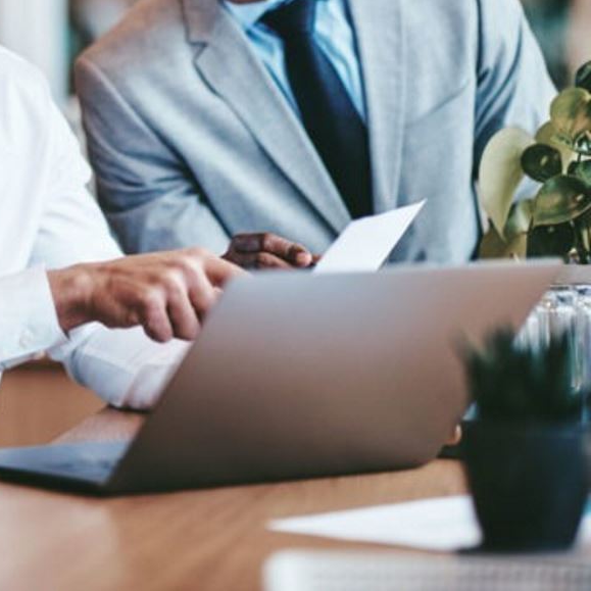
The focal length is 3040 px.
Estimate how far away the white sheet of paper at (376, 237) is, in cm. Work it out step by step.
Edge pixels: (313, 270), (425, 201)
Actual size ≈ 8.6 cm
Size in the image = √((425 - 313)² + (270 - 201)²) = 132 px
Depth = focal length · actual size / size in the image = 3040 · 8.6 / 132 = 198.1 cm
